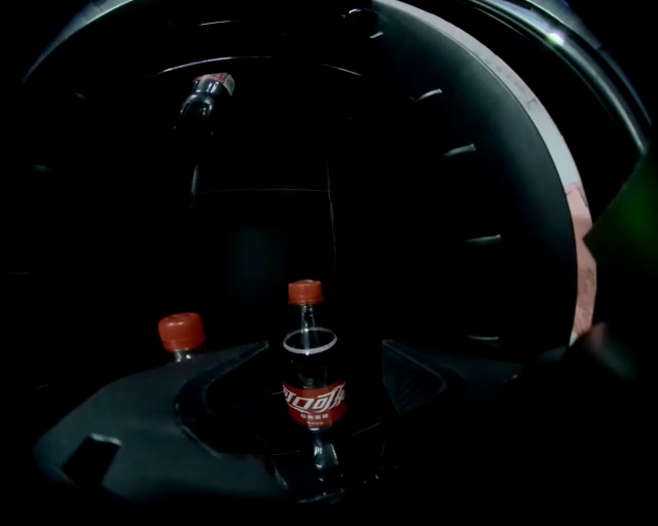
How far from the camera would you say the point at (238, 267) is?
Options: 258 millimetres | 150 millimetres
258 millimetres
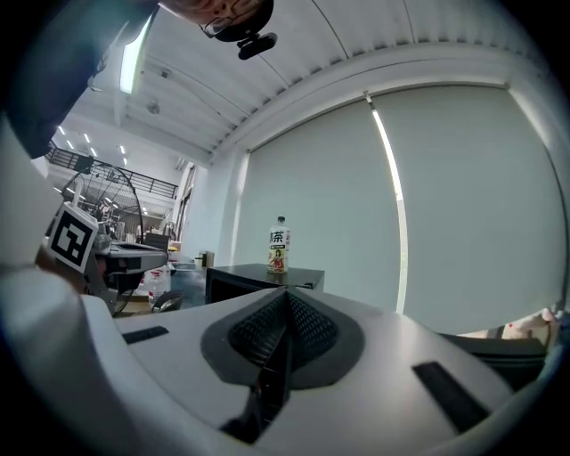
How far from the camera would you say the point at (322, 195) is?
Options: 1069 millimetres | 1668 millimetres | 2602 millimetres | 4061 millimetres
1069 millimetres
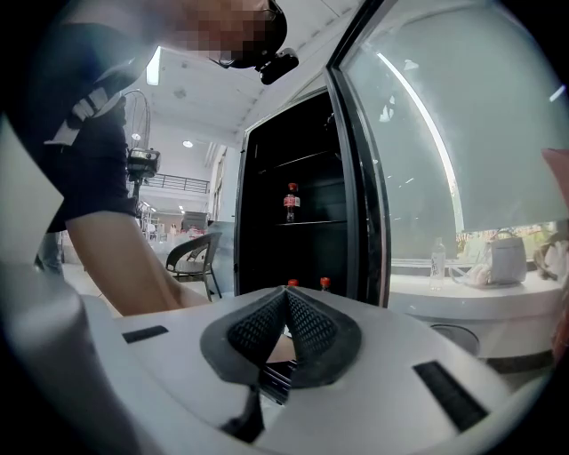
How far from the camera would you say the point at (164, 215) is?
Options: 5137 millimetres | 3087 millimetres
5137 millimetres
